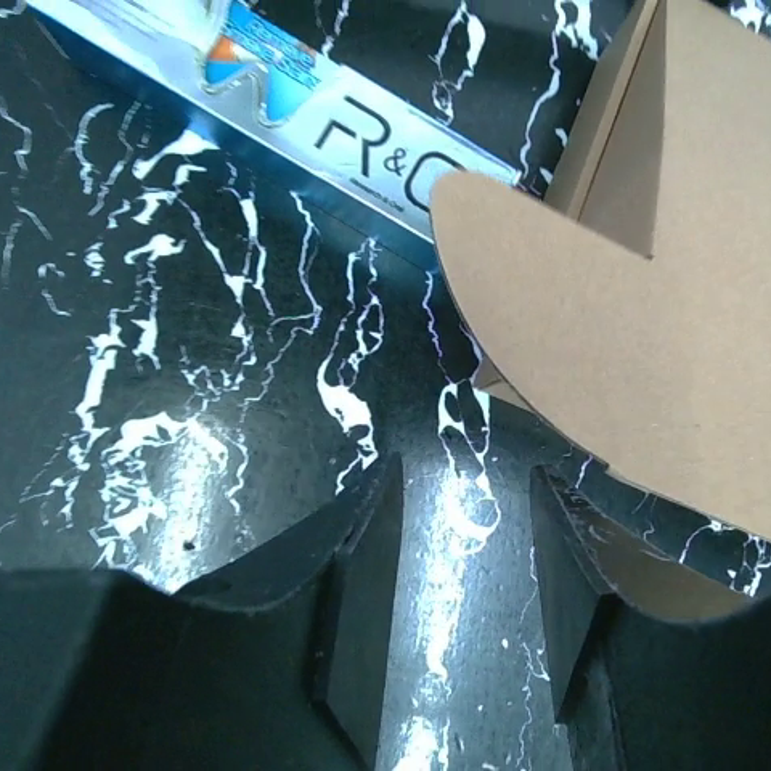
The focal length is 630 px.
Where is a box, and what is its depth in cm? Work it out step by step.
Position in the image: (365, 156)
Edge pixels: (236, 152), (302, 43)
Size in pixels = √((302 - 236)² + (152 - 43)²) = 127 px
Actual size ≈ 5.0 cm
Depth = focal length · actual size / size in pixels = 630 · 5.0 / 127 = 24.8 cm
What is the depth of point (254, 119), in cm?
23.9
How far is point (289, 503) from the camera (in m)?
0.267
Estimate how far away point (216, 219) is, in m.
0.269
